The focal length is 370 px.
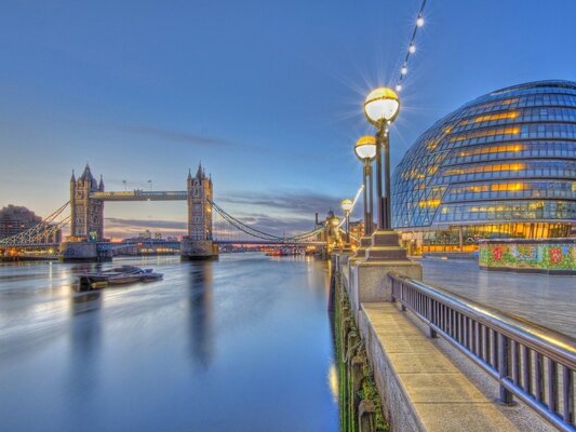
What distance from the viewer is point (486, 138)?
69.7 meters

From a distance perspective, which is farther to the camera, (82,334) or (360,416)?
(82,334)

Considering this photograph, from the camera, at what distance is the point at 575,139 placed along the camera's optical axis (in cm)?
6714

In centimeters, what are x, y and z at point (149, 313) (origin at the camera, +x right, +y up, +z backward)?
(-852, -602, -2250)

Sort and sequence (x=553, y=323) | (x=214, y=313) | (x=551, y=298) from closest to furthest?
(x=553, y=323)
(x=551, y=298)
(x=214, y=313)

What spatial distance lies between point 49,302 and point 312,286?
23.1 meters

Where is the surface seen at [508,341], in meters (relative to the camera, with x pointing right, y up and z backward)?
(1.75, -1.00, -3.02)

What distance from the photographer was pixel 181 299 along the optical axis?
29.4 metres

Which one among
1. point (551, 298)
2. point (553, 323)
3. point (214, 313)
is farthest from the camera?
point (214, 313)

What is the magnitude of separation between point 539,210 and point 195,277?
5929 cm

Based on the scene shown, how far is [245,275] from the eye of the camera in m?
55.4

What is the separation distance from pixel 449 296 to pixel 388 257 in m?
3.46

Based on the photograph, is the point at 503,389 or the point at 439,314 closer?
the point at 503,389

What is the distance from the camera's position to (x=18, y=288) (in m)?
37.6

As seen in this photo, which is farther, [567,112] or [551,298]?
[567,112]

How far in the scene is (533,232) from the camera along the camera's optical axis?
67358 millimetres

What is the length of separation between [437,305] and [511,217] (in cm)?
7193

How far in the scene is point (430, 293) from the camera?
440 cm

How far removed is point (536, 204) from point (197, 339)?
69.0m

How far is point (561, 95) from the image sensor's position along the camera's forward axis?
73.0 meters

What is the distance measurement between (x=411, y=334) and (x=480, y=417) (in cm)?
234

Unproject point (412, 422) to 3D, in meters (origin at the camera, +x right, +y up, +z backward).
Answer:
(0.95, -1.59, -2.88)

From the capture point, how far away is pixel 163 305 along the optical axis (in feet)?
85.3
